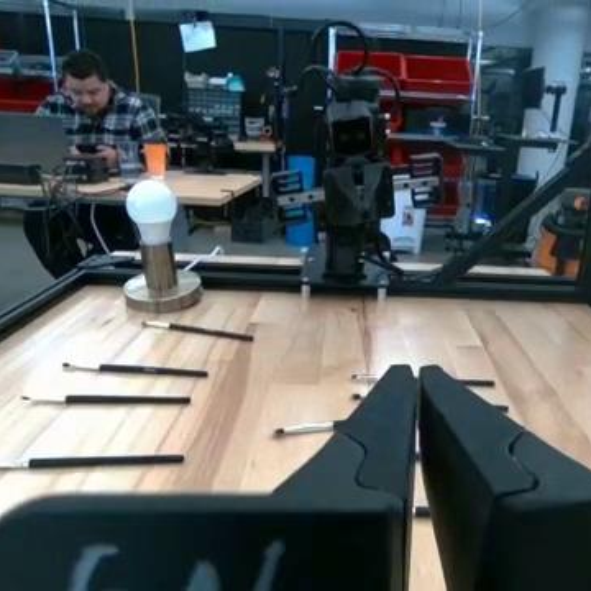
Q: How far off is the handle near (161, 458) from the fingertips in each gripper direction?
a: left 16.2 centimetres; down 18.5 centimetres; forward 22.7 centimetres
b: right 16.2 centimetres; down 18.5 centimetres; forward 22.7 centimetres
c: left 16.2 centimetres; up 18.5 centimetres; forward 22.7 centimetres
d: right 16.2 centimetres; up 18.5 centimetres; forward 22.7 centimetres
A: a
